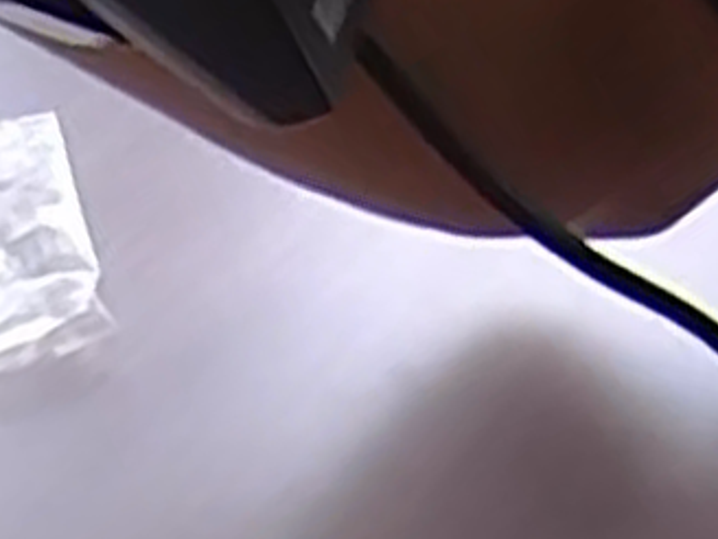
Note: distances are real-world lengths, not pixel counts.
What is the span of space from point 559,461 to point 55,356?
4.44 inches

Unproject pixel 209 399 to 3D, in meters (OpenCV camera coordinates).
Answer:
(-0.033, 0.029, 0.370)

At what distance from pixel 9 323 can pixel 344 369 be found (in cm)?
7.6

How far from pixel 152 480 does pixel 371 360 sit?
0.060 m

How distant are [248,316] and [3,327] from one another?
56 millimetres

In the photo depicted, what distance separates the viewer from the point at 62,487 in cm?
34.8

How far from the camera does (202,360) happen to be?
0.380m

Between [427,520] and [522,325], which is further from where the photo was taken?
[522,325]

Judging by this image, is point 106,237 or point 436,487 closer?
point 436,487

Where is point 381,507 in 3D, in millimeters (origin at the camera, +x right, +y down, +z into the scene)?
(5, 49, 348)

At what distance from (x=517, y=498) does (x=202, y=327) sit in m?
0.086

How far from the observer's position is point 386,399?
0.372 meters

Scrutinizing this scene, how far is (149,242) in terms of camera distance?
1.360ft

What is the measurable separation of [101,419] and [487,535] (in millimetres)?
87

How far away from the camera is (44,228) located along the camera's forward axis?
40.9cm

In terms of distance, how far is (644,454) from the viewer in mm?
361

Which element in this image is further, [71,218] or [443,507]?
[71,218]

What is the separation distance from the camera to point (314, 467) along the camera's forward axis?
355 millimetres

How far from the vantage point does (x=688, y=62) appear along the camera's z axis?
32.8 centimetres

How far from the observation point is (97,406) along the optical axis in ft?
1.203

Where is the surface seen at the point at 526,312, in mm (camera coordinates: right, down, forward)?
(39, 10, 397)
